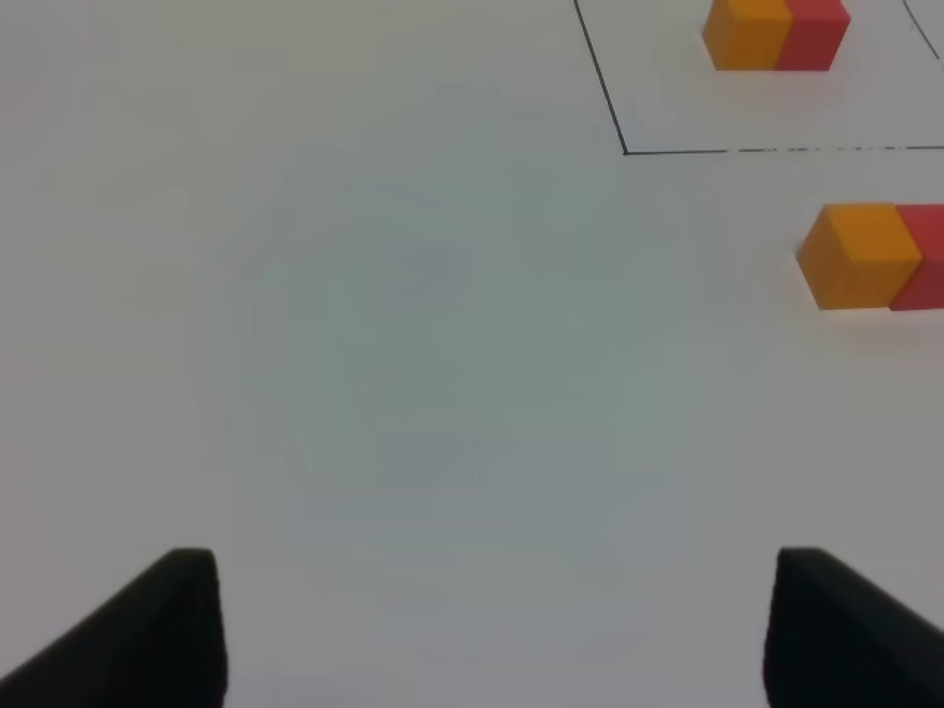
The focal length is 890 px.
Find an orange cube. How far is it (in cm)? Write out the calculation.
Location: (859, 255)
Endpoints: (798, 258), (921, 253)
Apparent span = sqrt((921 - 798)**2 + (258 - 253)**2) = 123 px
Real span ~ 5.0 cm
Distance from the camera = focal length * real span / apparent span = 890 * 5.0 / 123 = 36.2 cm
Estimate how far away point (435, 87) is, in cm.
48.6
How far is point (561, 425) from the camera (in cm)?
34.0
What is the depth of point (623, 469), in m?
0.327
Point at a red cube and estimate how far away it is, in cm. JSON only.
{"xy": [924, 250], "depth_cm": 37.1}
